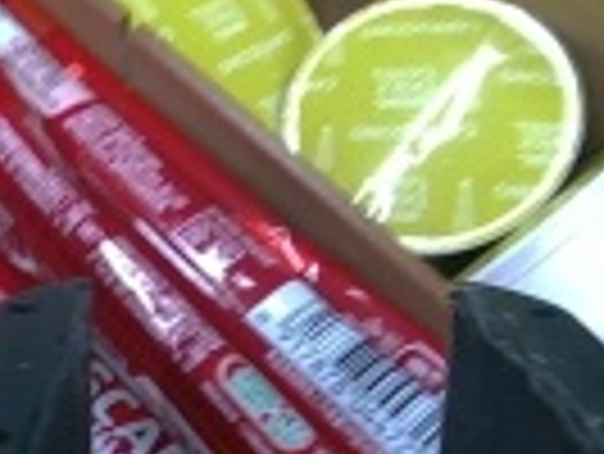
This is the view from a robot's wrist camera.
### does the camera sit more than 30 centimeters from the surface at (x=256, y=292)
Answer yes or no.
no

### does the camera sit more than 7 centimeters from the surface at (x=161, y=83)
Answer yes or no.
yes

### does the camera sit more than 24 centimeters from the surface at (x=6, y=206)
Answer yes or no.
no

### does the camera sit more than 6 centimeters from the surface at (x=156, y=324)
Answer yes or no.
yes

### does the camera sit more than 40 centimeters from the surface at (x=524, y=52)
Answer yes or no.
no

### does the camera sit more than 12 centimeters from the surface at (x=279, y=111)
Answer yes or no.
yes

